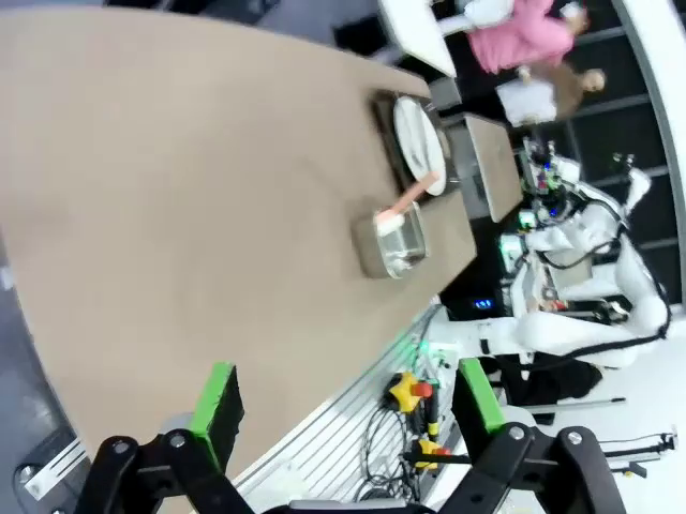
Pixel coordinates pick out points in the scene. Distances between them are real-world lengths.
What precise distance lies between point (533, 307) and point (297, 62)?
230.7 cm

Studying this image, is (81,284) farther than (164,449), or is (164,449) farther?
(81,284)

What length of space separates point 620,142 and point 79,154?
4498 millimetres

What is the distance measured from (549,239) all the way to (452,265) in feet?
4.17

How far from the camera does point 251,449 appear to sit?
429mm

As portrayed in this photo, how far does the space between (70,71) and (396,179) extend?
2.223ft

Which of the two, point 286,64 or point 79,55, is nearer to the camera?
point 79,55

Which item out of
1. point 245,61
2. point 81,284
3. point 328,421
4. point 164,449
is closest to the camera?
point 164,449

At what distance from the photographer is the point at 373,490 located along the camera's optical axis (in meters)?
0.83

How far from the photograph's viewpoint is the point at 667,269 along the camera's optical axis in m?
3.31

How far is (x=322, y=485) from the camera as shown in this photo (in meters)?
0.70

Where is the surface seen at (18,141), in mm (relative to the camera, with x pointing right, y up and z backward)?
(-309, 115, -265)

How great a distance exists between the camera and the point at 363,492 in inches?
31.51

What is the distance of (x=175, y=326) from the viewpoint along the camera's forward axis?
38.6 cm

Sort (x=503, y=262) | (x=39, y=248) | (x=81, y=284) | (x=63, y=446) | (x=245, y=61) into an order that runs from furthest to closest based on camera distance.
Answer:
(x=503, y=262) > (x=63, y=446) > (x=245, y=61) > (x=81, y=284) > (x=39, y=248)

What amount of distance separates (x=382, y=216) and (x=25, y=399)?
1.16 metres

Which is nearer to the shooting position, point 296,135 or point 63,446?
point 296,135

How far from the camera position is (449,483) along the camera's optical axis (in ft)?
3.54

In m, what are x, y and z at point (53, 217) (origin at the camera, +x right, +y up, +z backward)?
(-0.272, 0.042, -0.293)

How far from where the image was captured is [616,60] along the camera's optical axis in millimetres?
2867

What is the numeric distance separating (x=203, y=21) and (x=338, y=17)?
245.8cm

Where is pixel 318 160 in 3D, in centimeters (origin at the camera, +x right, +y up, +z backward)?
(-4.0, 17.2, -63.6)

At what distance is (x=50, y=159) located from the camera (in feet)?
0.96
